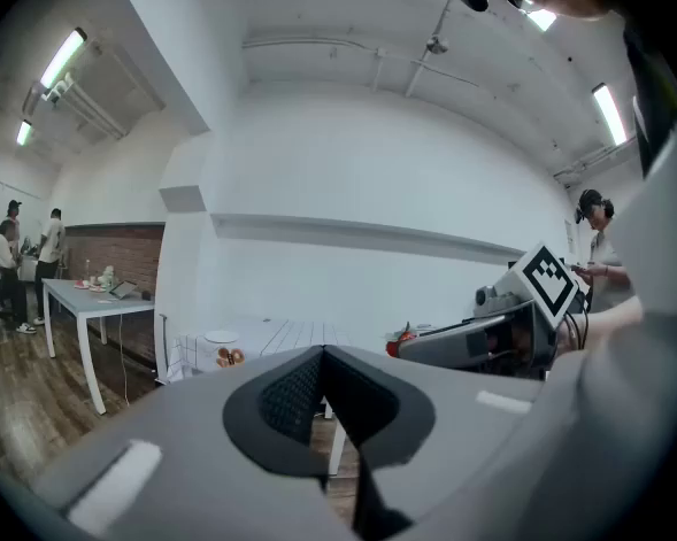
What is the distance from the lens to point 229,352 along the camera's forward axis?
0.574 m

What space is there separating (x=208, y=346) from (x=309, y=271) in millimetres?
688

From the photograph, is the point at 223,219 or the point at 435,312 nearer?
the point at 223,219

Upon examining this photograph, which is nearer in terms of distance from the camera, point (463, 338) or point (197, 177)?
point (463, 338)

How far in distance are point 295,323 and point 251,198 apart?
0.845 meters

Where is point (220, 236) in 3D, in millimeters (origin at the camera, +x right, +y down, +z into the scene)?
(-789, -229, 999)

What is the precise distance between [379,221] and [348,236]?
22.7 centimetres

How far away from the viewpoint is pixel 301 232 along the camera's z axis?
1.052m

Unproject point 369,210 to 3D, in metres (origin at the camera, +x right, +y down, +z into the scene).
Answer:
(0.175, -0.333, 0.932)

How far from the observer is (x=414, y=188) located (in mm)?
943

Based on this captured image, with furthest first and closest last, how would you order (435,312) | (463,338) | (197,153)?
(435,312) > (197,153) > (463,338)

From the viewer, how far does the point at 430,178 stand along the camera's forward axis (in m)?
0.951

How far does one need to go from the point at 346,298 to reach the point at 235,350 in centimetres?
71.1

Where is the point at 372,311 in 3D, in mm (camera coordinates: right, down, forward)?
(229, 274, 1128)

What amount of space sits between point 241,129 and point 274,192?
52.3 cm

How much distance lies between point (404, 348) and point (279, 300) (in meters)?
1.034

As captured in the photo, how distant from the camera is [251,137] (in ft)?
2.678

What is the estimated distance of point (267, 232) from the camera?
40.57 inches

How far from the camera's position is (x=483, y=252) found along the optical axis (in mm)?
1171

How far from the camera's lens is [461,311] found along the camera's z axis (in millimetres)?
1186

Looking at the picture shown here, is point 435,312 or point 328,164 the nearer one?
point 328,164

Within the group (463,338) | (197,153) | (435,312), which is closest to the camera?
(463,338)

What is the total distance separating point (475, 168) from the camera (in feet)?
3.227
